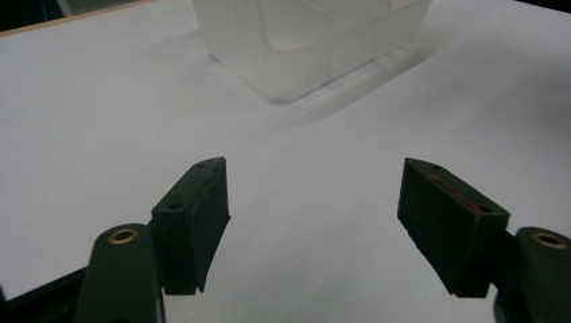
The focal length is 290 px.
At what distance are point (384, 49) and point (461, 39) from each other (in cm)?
12.2

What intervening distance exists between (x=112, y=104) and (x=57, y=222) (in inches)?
4.48

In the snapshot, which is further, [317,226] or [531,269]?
[317,226]

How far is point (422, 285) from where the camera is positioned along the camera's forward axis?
0.500 feet

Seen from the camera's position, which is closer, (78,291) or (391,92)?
(78,291)

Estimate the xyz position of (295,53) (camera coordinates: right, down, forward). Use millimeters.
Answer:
(7, -79, 213)

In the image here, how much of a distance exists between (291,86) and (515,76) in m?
0.238

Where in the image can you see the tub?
[303, 46]

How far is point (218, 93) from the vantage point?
25.9cm

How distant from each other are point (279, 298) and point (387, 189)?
99 millimetres

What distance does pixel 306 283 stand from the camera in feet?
0.499

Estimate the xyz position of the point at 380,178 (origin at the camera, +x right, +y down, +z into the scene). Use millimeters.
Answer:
(65, 11, 200)

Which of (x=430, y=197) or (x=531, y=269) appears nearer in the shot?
(x=531, y=269)

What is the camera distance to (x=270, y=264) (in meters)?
0.158

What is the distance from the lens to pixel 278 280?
0.499ft

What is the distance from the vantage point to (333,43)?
0.234m

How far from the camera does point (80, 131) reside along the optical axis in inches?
8.79

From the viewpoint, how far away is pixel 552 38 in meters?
0.359
